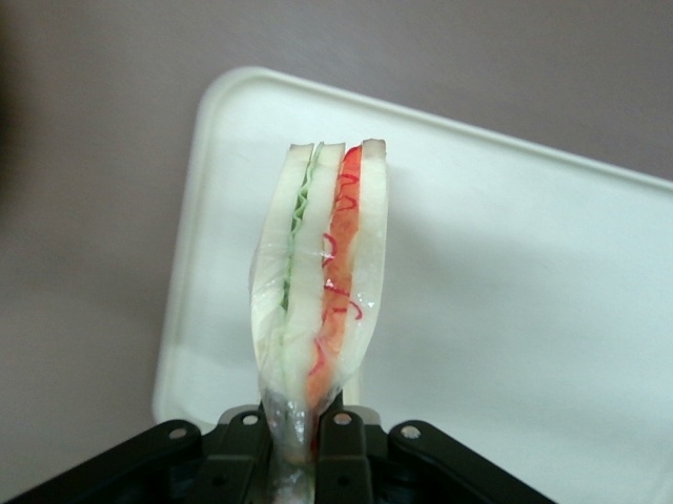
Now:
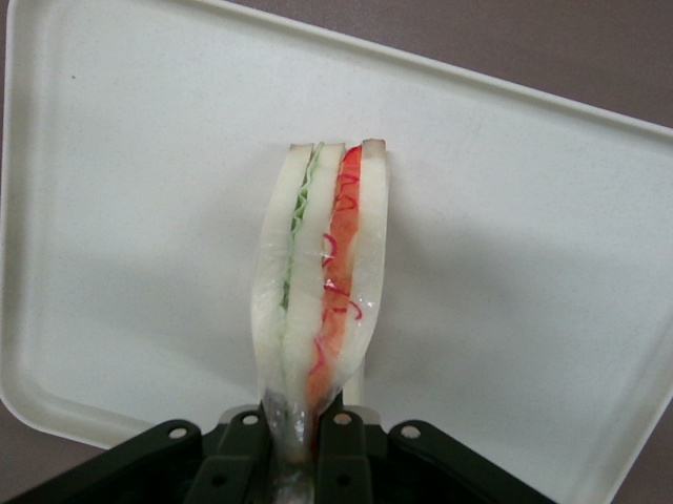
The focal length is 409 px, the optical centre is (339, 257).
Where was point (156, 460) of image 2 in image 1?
on the gripper
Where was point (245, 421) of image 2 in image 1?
on the gripper
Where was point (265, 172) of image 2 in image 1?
[406, 235]
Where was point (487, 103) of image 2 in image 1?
[594, 180]
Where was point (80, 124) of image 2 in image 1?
[251, 196]
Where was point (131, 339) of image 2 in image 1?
hidden
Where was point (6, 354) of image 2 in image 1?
[169, 384]
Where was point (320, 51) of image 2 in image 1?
[459, 140]
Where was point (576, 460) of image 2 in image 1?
[657, 469]
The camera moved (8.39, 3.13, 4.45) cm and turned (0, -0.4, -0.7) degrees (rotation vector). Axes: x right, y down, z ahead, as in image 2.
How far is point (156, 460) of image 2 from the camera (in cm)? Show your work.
Match in image 1: it moves with the camera, so can't triangulate
Depth by eye ≈ 9.9 cm
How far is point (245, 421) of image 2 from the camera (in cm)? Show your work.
Match in image 1: it moves with the camera, so can't triangulate
Depth by eye ≈ 11.6 cm
